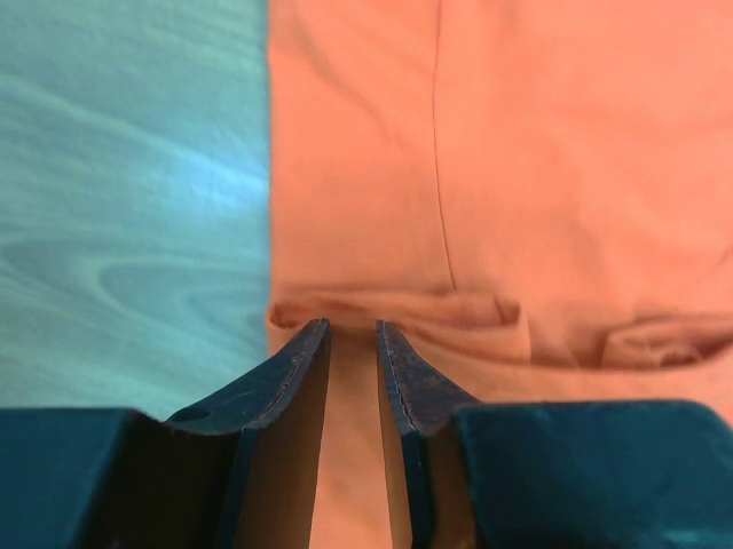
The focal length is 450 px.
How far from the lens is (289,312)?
6.69 inches

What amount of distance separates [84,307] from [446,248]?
14.0 cm

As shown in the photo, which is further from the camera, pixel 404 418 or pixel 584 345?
pixel 584 345

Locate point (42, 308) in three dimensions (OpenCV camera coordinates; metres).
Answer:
(-0.124, 0.010, 0.168)

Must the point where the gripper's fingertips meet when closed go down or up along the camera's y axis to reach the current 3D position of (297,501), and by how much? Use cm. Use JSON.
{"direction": "down", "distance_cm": 3.4}

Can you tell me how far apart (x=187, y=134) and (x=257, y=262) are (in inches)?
2.11

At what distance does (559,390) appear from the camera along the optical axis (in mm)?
177

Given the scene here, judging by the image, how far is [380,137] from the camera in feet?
0.540

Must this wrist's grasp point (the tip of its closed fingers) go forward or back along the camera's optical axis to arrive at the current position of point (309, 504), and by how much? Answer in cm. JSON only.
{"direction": "back", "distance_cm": 2.9}

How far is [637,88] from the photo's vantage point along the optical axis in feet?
0.550

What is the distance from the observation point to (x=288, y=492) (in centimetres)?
8.9

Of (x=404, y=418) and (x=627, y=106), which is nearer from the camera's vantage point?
(x=404, y=418)

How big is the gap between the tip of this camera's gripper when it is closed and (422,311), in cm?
3.5

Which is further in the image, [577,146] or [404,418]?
[577,146]

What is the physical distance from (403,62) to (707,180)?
12.7cm

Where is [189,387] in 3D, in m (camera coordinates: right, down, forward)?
(-0.071, 0.042, 0.177)

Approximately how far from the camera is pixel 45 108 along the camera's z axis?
160 mm

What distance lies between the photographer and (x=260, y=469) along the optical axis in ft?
0.219

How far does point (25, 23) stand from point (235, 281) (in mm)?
115

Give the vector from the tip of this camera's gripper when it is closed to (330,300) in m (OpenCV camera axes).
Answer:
(-0.009, -0.009, 0.019)

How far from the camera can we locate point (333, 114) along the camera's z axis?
6.42 inches

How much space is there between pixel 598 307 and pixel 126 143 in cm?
19.3

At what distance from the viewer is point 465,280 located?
173 mm

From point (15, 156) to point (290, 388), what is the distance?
5.86 inches

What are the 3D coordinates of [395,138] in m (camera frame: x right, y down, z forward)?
(0.010, -0.052, 0.165)
